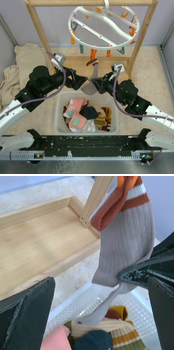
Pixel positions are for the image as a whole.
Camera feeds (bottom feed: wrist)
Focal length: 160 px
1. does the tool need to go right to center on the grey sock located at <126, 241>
yes
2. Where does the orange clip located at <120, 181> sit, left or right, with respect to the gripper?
My answer: right.
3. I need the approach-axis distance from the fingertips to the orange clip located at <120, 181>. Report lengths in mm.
I'd say 56 mm.
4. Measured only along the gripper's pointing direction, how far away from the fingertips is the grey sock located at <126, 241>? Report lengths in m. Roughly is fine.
0.05 m along the approach axis.
